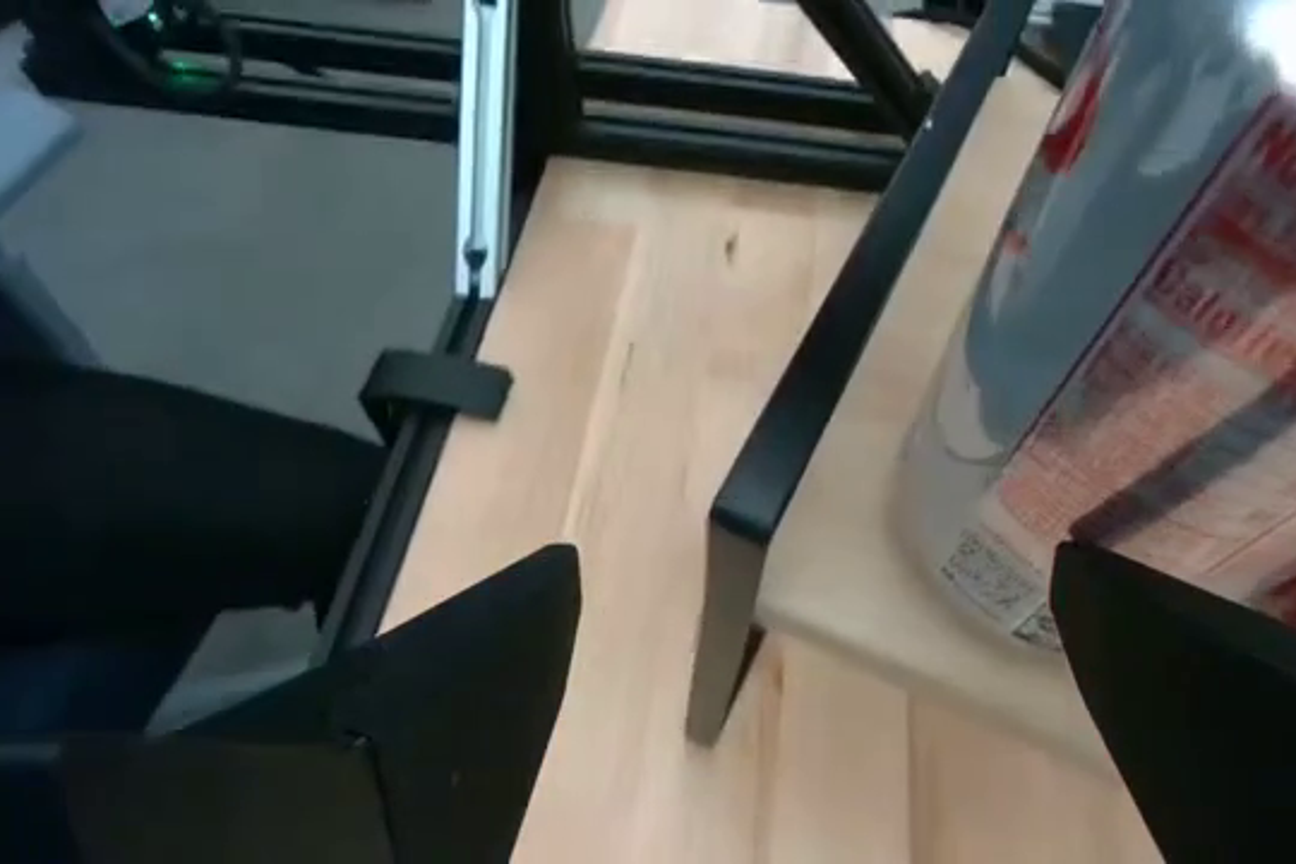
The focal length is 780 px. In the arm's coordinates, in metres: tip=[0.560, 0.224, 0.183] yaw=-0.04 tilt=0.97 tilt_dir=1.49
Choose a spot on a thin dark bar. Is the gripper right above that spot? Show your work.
Thin dark bar: pixel (862, 58)
Spot straight below the gripper: (754, 801)
Offset right in the picture ≈ 0.047 m
Offset up in the picture ≈ 0.307 m
Picture right, in the arm's axes = (cos(yaw), sin(yaw)) = (cos(-0.04), sin(-0.04)) = (0.999, -0.040)
Picture up, in the arm's axes = (-sin(yaw), cos(yaw)) = (0.040, 0.999)
Move = offset right × picture right + offset up × picture up = 0.047 × (0.999, -0.040) + 0.307 × (0.040, 0.999) = (0.059, 0.305) m
New position = tip + move = (0.560, 0.224) + (0.059, 0.305) = (0.619, 0.529) m
Distance to move = √(0.059² + 0.305²) = 0.311 m
Lined up (within 0.02 m)? 0.311 ≥ 0.02, so no
